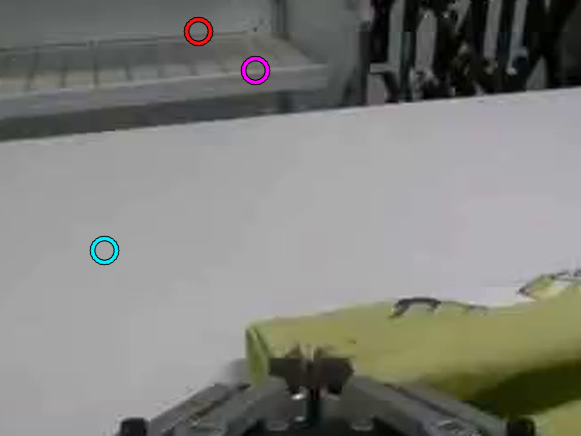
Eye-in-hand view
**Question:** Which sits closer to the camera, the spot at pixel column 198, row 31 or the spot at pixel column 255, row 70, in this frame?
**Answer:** Going with the spot at pixel column 255, row 70.

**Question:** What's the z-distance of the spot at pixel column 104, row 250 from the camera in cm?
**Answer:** Approximately 36.9 cm.

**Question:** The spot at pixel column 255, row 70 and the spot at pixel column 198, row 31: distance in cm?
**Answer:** Roughly 34.2 cm.

